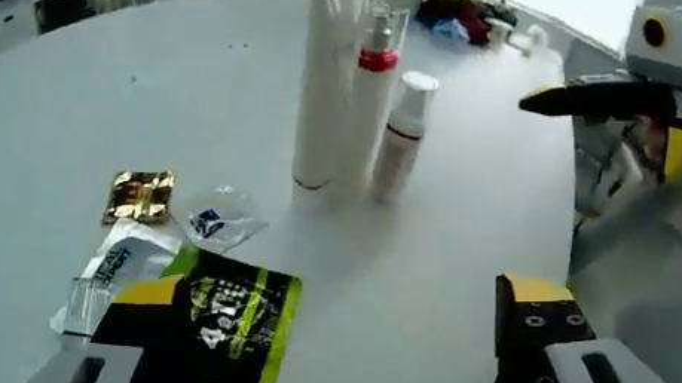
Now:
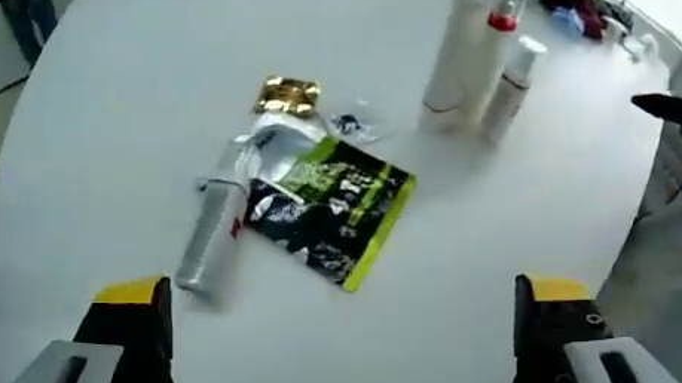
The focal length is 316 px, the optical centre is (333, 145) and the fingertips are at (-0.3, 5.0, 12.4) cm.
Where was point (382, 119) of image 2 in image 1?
[249, 208]
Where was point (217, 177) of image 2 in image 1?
[66, 327]
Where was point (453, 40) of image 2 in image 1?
[317, 95]
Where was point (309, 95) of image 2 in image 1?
[162, 191]
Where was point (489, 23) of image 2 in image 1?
[361, 64]
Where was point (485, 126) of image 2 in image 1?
[375, 191]
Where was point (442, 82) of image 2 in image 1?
[311, 151]
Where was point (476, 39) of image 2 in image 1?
[347, 88]
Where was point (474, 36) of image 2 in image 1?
[345, 84]
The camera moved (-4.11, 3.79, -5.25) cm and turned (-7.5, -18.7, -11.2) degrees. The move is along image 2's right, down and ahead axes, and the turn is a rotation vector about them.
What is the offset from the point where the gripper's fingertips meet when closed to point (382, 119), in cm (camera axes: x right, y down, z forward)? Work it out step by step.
Same point in image 1: (249, 208)
Lens distortion: small
Without the rotation = (249, 208) rotated by (7.5, 18.7, 11.2) degrees = (348, 158)
Shift in y = 158 - 119 = 39 px
Pixels from centre = 158 - 145 = 13 px
Depth = (focal length * move down - pixels from centre * move ahead) / shift = (316 * 3.79 - 13 * (-5.25)) / 39 = (1197.64 - (-68.25)) / 39 = 1265.89 / 39 = 32.5 cm
Right of the camera = (x - centre x) * depth / focal length = (382 - 333) * 32.5 / 316 = 5.0 cm
Down from the camera = (y - centre y) * depth / focal length = (119 - 145) * 32.5 / 316 = -2.7 cm
From the fingertips = (right, down, depth) - fingertips = (5.0, -2.7, 32.5) - (-0.3, 5.0, 12.4) = (5.3, -7.7, 20.1) cm
Between the fingers? no
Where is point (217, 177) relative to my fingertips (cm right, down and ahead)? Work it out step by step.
Same point in image 1: (66, 327)
Lens distortion: too large to triangulate
Depth ~ 22.0 cm
Right of the camera ~ -8.5 cm
Down from the camera ~ 2.3 cm
From the fingertips = (right, down, depth) - fingertips = (-8.5, 2.3, 22.0) - (-0.3, 5.0, 12.4) = (-8.2, -2.7, 9.6) cm
Between the fingers? no
